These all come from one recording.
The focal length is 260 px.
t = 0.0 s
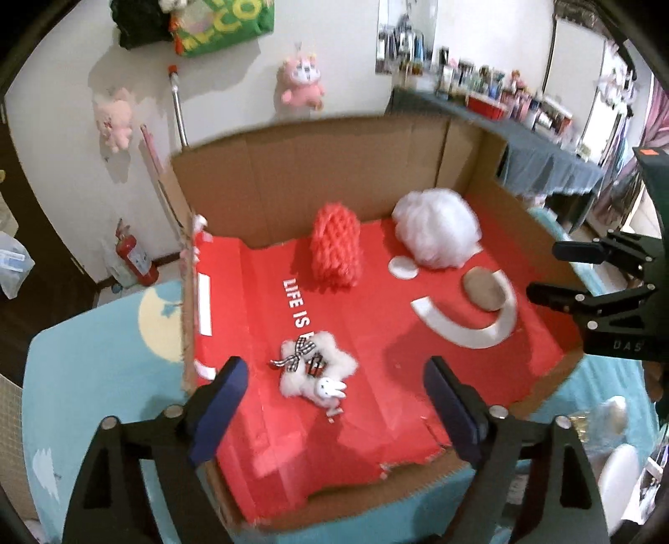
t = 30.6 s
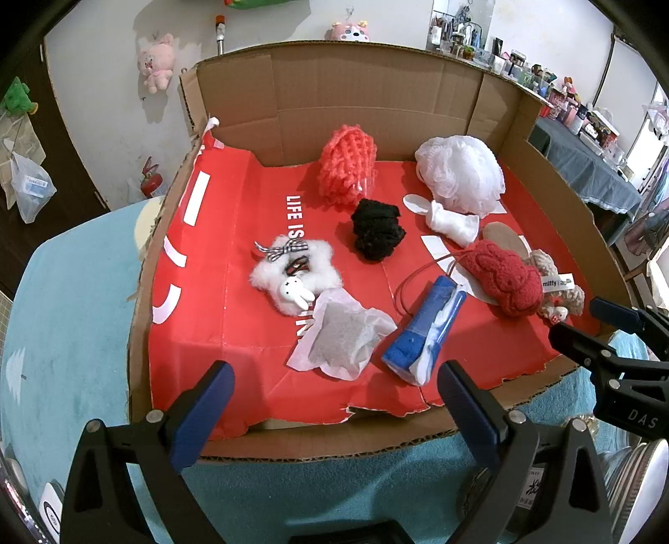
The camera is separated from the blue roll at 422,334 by 0.143 meters.
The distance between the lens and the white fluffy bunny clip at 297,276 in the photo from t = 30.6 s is 0.167 meters.
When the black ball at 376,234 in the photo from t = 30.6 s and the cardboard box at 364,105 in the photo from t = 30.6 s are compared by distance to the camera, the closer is the black ball.
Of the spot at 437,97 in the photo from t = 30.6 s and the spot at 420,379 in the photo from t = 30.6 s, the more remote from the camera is the spot at 437,97 in the photo from t = 30.6 s.
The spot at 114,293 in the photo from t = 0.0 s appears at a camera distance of 1.125 meters.
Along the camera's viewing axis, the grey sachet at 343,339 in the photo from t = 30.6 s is 0.145 meters out.
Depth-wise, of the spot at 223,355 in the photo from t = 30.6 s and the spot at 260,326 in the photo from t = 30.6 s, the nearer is the spot at 223,355 in the photo from t = 30.6 s.
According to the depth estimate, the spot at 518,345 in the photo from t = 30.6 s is 0.160 meters from the camera.
